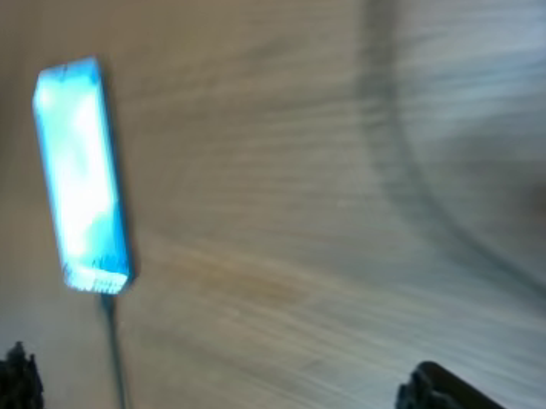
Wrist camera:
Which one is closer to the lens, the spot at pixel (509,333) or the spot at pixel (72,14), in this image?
spot at pixel (509,333)

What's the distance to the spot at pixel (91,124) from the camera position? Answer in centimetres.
33.7

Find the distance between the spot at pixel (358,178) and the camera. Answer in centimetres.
25.5

